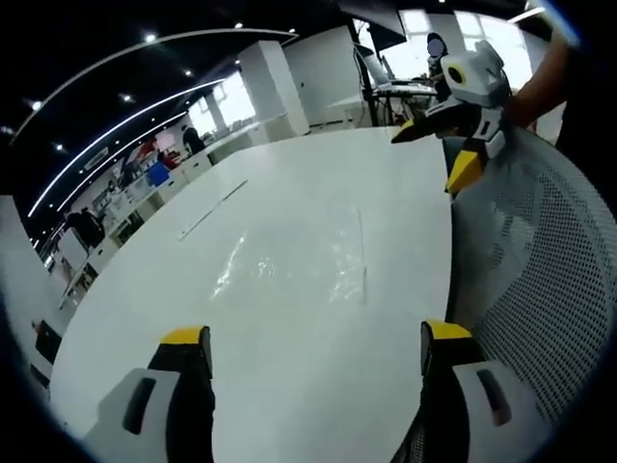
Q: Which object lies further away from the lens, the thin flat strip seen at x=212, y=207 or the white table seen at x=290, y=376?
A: thin flat strip
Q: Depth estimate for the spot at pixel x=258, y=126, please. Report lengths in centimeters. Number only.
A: 280.8
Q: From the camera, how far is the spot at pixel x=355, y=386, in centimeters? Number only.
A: 14.6
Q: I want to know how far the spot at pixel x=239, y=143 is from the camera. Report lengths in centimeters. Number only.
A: 278.7
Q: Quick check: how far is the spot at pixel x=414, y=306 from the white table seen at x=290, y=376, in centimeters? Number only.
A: 14.6
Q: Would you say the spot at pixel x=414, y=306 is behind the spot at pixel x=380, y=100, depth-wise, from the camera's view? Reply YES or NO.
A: NO
